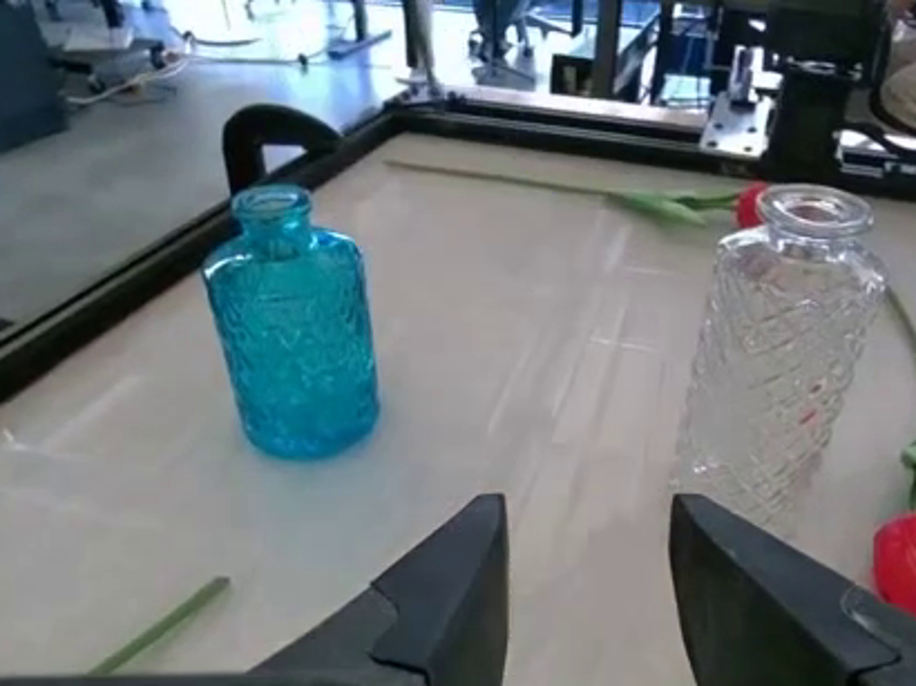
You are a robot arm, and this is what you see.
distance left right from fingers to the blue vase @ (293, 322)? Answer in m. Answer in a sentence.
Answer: For the fingers to line up with the blue vase @ (293, 322), the hand should shift 0.10 m left.
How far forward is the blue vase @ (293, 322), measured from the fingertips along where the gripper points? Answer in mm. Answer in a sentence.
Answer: The remaining forward travel before the fingers are even with the blue vase @ (293, 322) is 182 mm.
